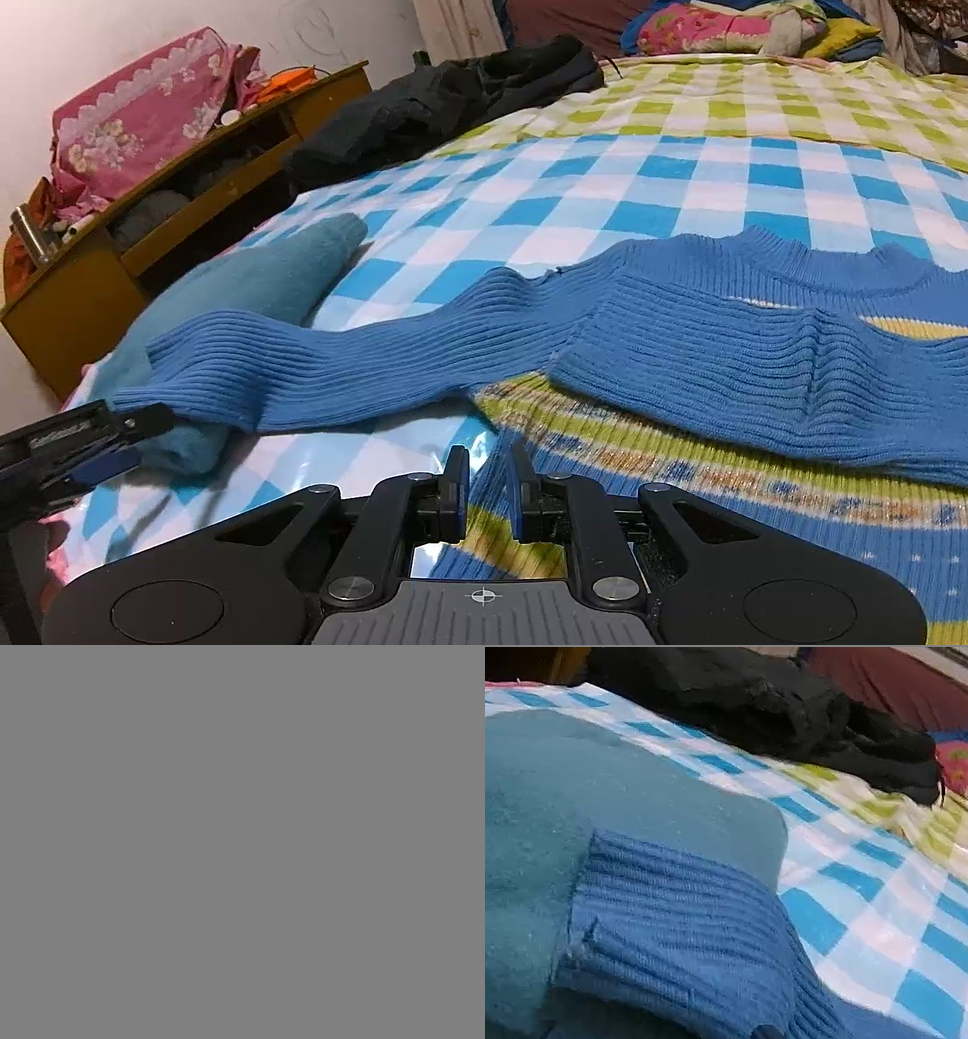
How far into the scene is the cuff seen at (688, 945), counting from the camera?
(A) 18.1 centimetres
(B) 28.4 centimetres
(A)
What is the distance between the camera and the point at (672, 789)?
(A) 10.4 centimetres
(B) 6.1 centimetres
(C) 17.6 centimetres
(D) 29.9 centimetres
(D)
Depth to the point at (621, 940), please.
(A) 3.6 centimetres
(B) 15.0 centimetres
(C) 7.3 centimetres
(B)
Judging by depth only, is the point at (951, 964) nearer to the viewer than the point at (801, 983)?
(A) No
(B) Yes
(A)
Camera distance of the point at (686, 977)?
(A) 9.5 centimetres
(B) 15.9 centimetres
(B)
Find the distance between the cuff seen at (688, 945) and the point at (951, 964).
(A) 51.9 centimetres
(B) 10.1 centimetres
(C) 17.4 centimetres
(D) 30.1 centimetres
(D)
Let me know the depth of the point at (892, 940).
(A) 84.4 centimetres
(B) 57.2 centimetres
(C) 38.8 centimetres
(C)
